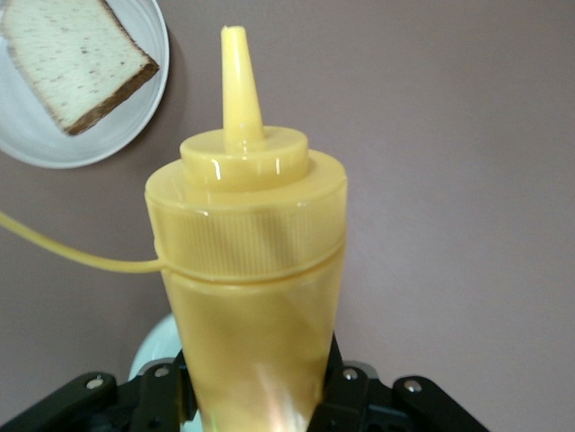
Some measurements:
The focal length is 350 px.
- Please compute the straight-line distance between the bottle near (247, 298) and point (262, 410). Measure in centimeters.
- Straight line: 4.6 cm.
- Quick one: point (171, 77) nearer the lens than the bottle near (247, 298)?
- no
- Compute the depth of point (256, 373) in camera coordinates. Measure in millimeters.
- Estimated at 104 mm.
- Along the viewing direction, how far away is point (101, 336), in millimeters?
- I'd estimate 338 mm.
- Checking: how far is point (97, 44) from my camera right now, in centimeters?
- Somewhere near 31.4 cm.
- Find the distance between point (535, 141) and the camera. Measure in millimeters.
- It's roughly 312 mm from the lens.
